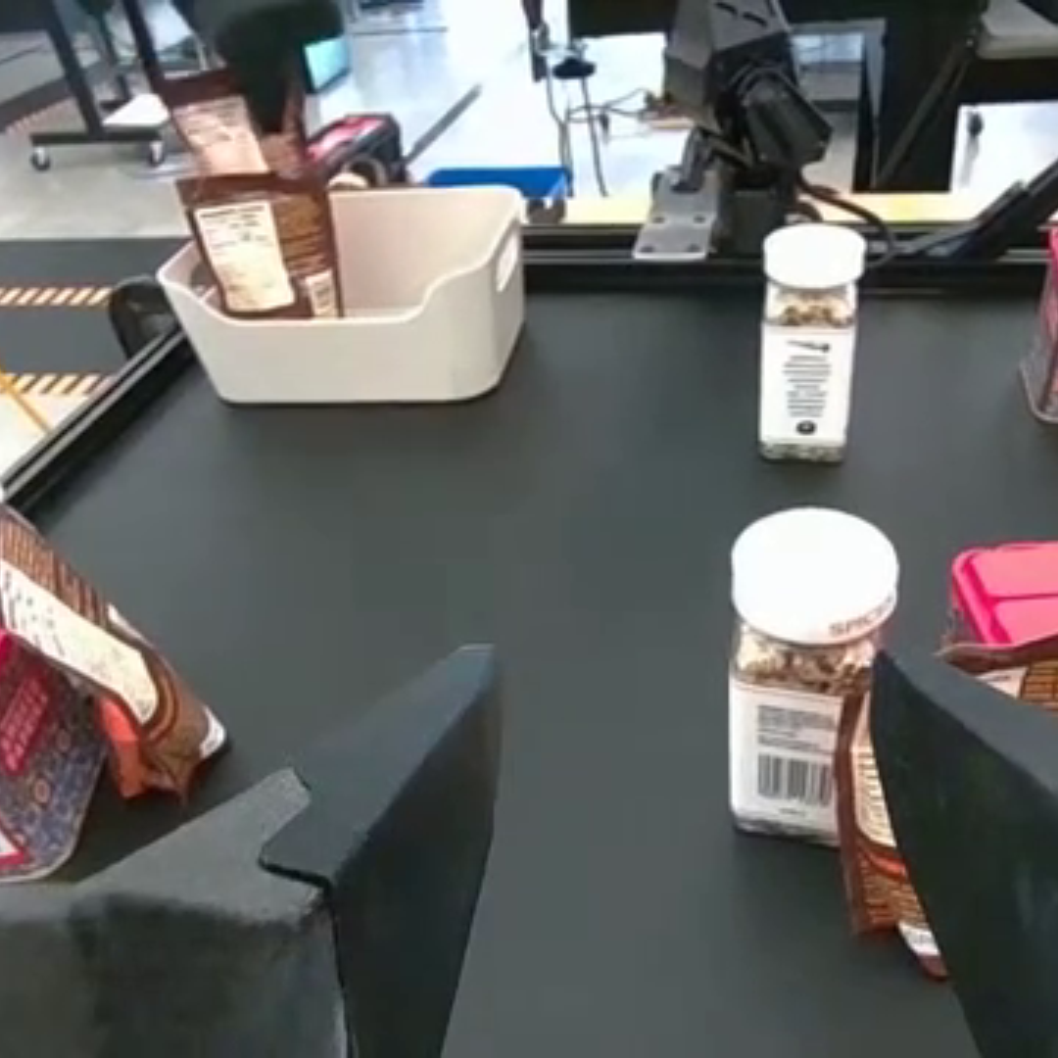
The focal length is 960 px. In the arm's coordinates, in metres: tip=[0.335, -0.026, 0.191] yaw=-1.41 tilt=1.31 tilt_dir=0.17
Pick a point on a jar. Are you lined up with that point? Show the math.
Jar: at (806, 674)
Where the gripper would land if it went straight down: below the picture
Offset right in the picture ≈ 0.042 m
Offset up in the picture ≈ 0.115 m
Picture right, in the arm's axes = (cos(yaw), sin(yaw)) = (cos(-1.41), sin(-1.41)) = (0.160, -0.987)
Picture up, in the arm's axes = (-sin(yaw), cos(yaw)) = (0.987, 0.160)
Move = offset right × picture right + offset up × picture up = 0.042 × (0.160, -0.987) + 0.115 × (0.987, 0.160) = (0.120, -0.023) m
Goal = tip + move = (0.335, -0.026) + (0.120, -0.023) = (0.455, -0.049) m
Distance to move = √(0.120² + (-0.023)²) = 0.122 m
Lined up (within 0.02 m)? 0.122 ≥ 0.02, so no
